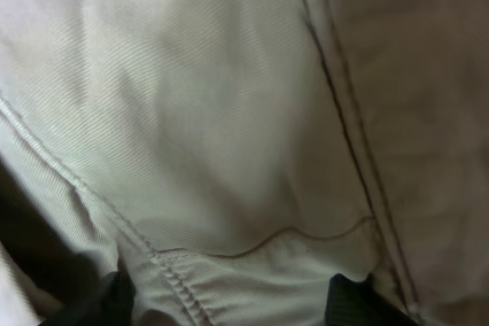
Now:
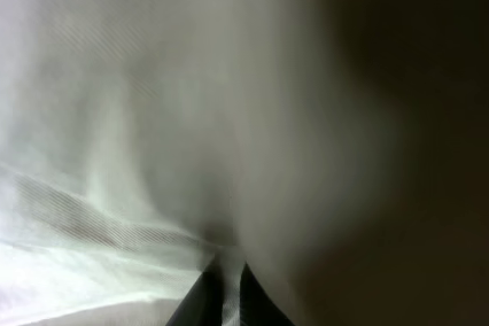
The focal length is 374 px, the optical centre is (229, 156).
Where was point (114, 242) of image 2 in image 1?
out of view
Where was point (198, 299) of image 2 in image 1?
on the gripper
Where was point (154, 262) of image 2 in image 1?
out of view
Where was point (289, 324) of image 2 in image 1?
on the gripper
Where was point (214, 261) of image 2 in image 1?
out of view
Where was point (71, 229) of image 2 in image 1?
out of view
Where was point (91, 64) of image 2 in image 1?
out of view
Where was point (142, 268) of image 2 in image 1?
out of view
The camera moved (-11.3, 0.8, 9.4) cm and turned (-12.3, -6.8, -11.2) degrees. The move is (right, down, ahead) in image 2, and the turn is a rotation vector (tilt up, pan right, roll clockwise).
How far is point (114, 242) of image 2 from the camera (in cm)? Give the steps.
In image 1: out of view, so can't triangulate
Depth by eye ≈ 10.8 cm
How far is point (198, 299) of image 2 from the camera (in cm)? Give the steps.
In image 1: it moves with the camera, so can't triangulate
Depth by eye ≈ 7.6 cm
